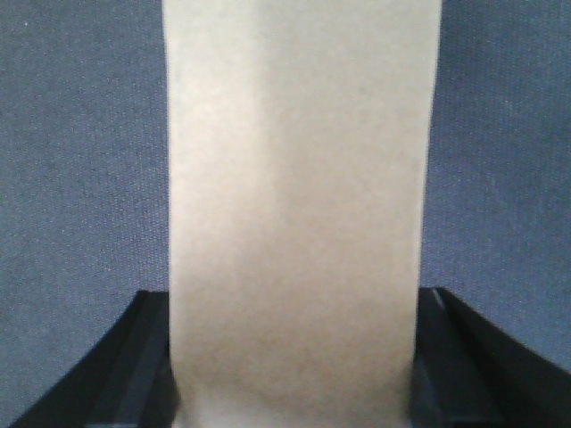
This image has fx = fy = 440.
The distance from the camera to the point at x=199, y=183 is 8.6 centimeters.
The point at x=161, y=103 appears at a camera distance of 24.9 centimeters.
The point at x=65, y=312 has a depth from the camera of 27.7 centimeters.
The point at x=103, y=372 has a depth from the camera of 7.6 centimeters.
